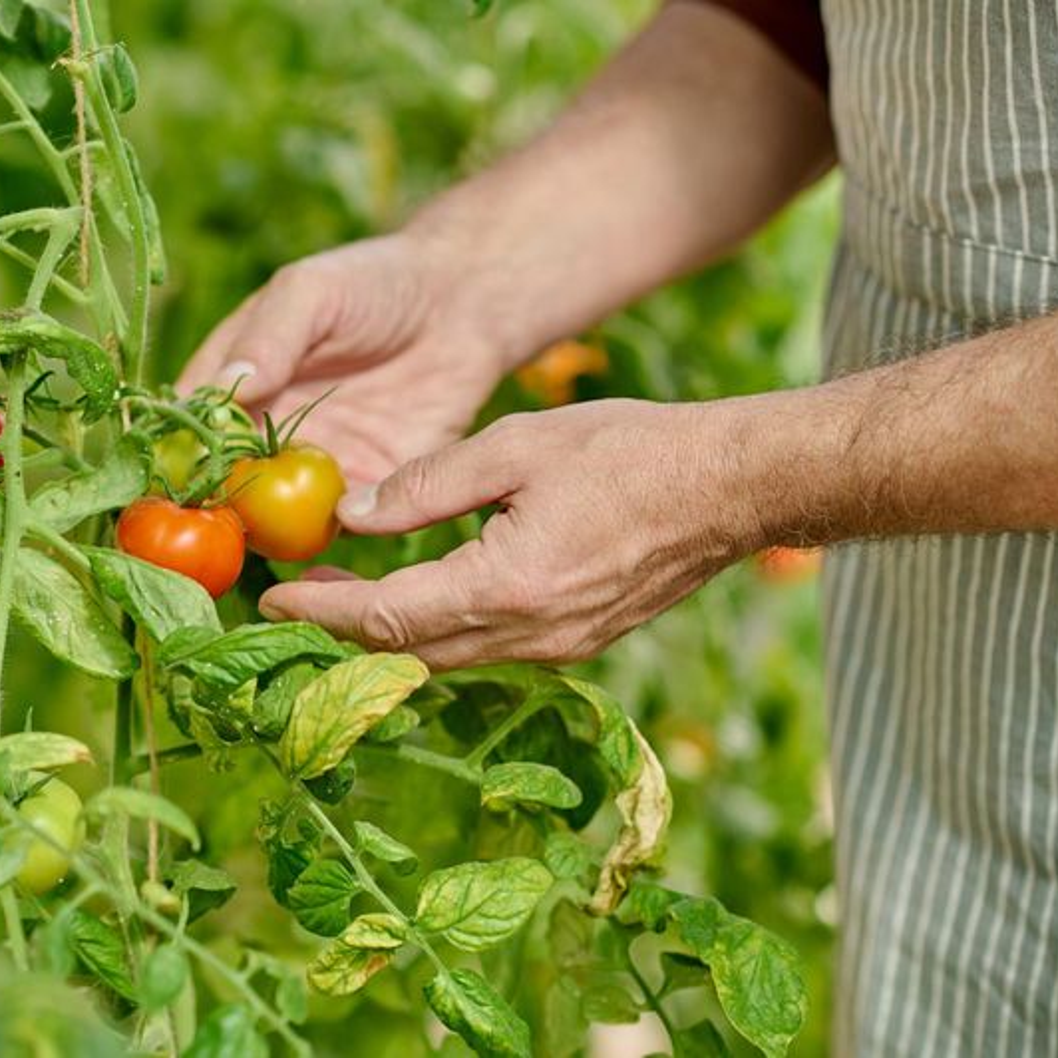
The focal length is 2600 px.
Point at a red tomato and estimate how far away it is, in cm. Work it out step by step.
Location: (185, 539)
Edge pixels: (122, 518), (241, 559)
Apparent size = sqrt((241 - 122)^2 + (559 - 518)^2) = 126 px
Actual size: about 4.7 cm
Distance from the camera = focal length * actual size / apparent size = 2600 * 4.7 / 126 = 97.0 cm
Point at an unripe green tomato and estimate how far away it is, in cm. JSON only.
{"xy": [38, 852], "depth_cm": 84.4}
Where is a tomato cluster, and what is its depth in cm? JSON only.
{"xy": [156, 522], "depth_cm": 95.6}
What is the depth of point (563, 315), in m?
1.333
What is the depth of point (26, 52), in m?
1.026
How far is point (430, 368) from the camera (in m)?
1.263
